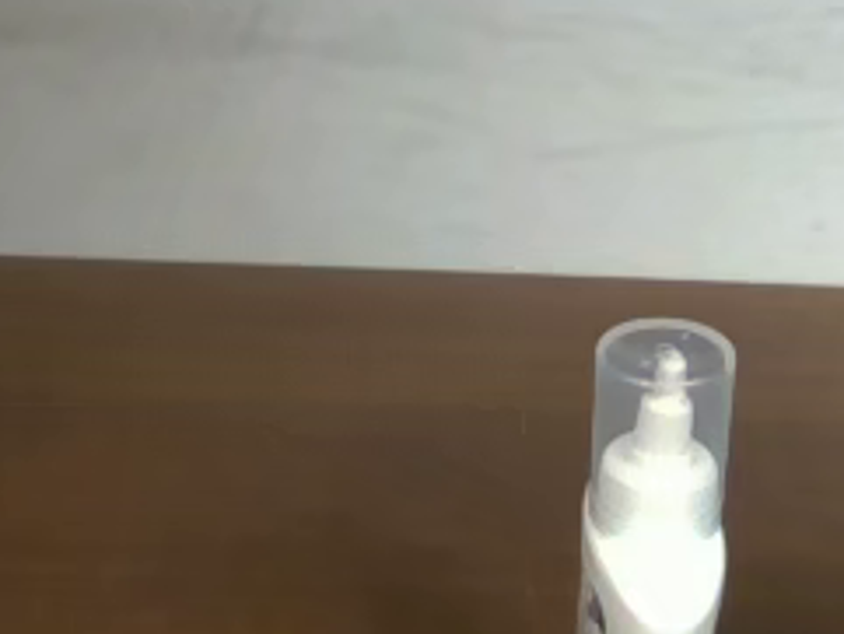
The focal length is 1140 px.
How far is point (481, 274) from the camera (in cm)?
62.0
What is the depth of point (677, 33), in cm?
55.9
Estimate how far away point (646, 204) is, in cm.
60.4
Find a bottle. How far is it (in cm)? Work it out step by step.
Location: (653, 548)
Edge pixels: (581, 597), (717, 604)
Apparent span = sqrt((717 - 581)^2 + (604 - 597)^2) = 136 px
True span ≈ 3.0 cm
Depth = focal length * true span / apparent span = 1140 * 3.0 / 136 = 25.1 cm
